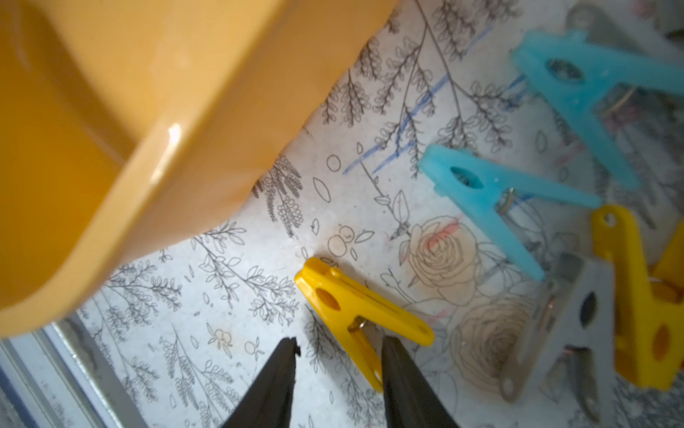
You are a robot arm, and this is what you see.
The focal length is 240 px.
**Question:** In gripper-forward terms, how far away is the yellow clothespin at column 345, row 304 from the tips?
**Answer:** Close to 8 mm.

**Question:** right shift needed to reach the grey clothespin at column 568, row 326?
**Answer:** yes

